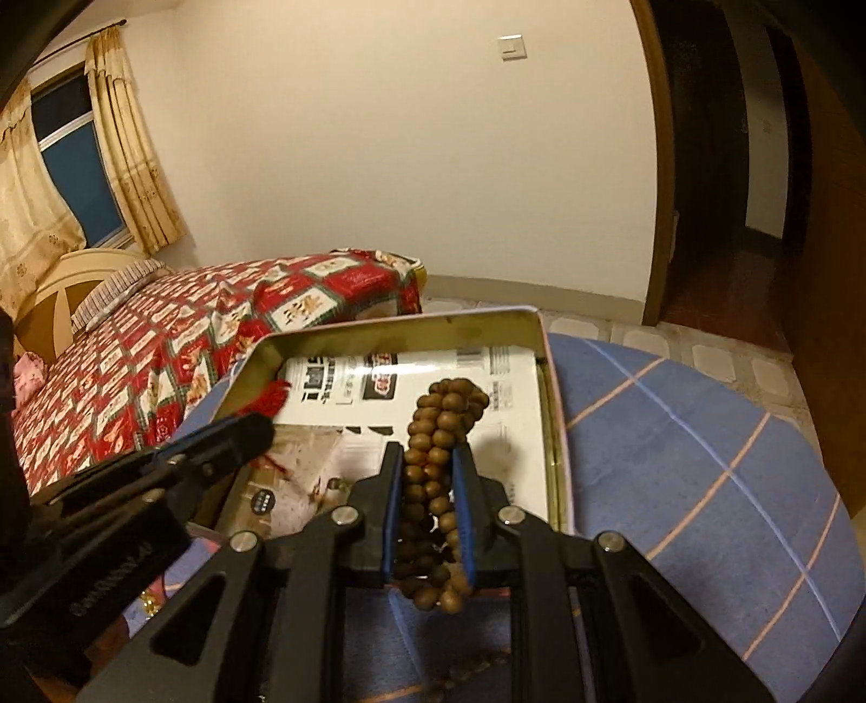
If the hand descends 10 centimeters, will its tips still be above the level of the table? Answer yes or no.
No.

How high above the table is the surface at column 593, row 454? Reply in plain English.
The surface at column 593, row 454 is 0.0 centimeters above the table.

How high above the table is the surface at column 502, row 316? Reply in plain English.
The surface at column 502, row 316 is 4.3 centimeters above the table.

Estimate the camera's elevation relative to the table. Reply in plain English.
The lens's height over the table is 15.8 centimeters.

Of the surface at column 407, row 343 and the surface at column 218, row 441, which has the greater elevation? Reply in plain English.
Of the surface at column 407, row 343 and the surface at column 218, row 441, the surface at column 218, row 441 is higher.

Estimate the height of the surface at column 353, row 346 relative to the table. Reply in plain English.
Measured up from the table, the surface at column 353, row 346 is at 3.1 centimeters.

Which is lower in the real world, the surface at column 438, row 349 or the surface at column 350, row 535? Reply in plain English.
Of the surface at column 438, row 349 and the surface at column 350, row 535, the surface at column 438, row 349 is lower.

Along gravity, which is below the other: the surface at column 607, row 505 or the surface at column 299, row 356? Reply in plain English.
The one that's lower is the surface at column 607, row 505.

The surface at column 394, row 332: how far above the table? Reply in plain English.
The surface at column 394, row 332 is 3.8 centimeters above the table.

